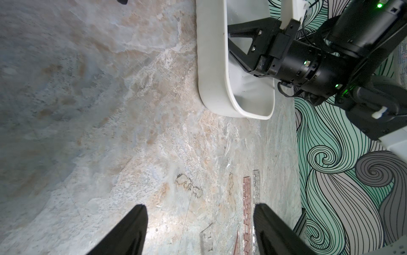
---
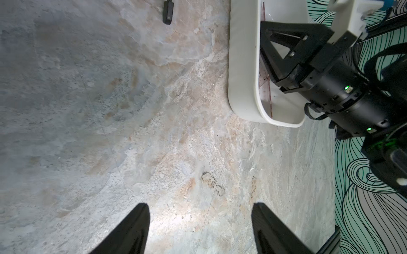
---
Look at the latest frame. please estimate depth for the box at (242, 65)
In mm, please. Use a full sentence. Measured from the camera, the box at (242, 65) is 207 mm away.
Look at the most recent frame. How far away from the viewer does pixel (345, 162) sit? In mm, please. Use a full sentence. The distance from the camera to pixel (345, 162) is 604 mm.
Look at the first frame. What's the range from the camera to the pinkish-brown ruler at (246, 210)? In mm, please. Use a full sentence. The pinkish-brown ruler at (246, 210) lies at roughly 312 mm from the camera.
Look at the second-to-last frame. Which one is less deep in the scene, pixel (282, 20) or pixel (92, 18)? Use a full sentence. Looking at pixel (282, 20) and pixel (92, 18), what sits nearer the lens is pixel (92, 18).
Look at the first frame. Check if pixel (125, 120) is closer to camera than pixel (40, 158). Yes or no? No.
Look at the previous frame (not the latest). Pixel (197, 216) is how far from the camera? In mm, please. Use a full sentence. The distance between the lens and pixel (197, 216) is 214 mm.
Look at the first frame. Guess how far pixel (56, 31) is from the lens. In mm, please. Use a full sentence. From the lens, pixel (56, 31) is about 119 mm away.
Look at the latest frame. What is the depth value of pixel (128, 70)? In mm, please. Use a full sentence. The range from the camera to pixel (128, 70) is 161 mm.
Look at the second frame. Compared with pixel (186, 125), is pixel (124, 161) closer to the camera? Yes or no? Yes.
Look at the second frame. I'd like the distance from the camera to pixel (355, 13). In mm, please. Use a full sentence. The estimated depth of pixel (355, 13) from the camera is 181 mm.
